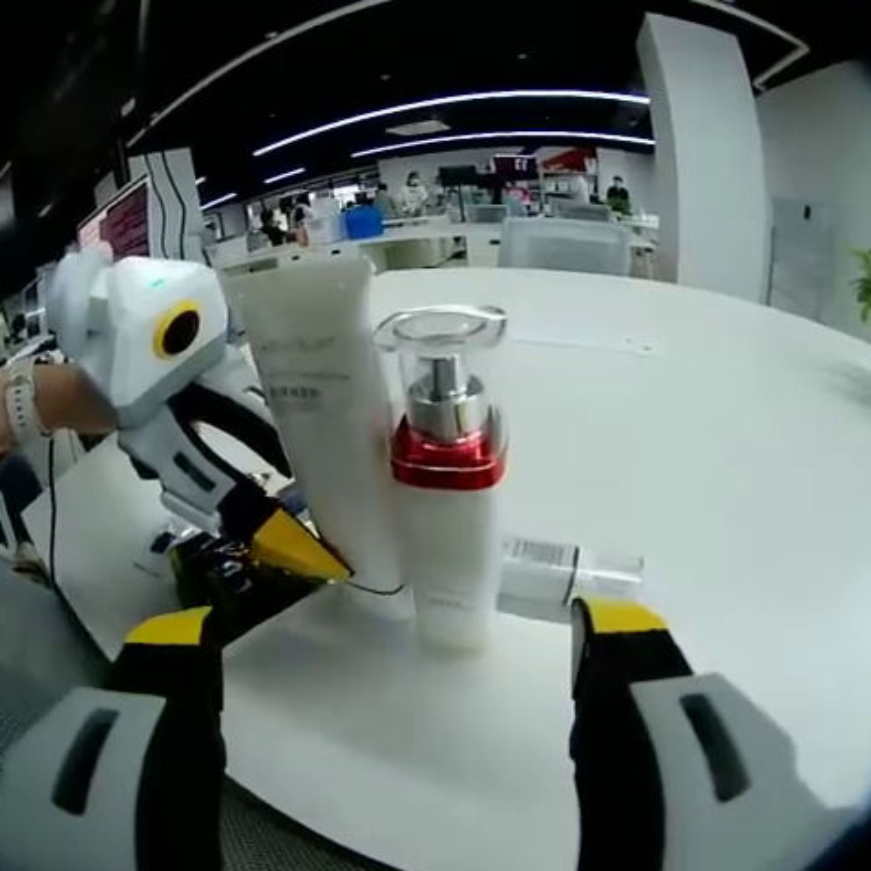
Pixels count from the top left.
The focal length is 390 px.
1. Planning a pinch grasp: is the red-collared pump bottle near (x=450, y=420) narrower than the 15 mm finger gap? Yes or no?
no
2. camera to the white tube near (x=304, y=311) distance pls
approximately 117 mm
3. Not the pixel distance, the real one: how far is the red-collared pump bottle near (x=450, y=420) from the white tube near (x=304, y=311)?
approximately 58 mm
